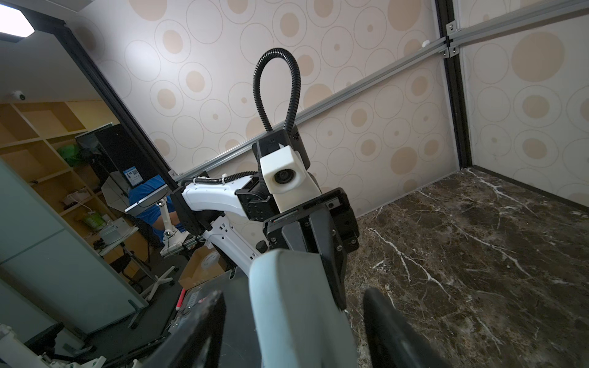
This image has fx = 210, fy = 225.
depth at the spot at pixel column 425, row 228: 62.7 cm
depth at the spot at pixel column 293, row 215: 22.4 cm
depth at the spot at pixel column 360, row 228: 75.1 cm
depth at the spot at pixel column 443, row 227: 60.3 cm
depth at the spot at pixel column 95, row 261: 200.1 cm
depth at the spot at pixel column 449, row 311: 43.3 cm
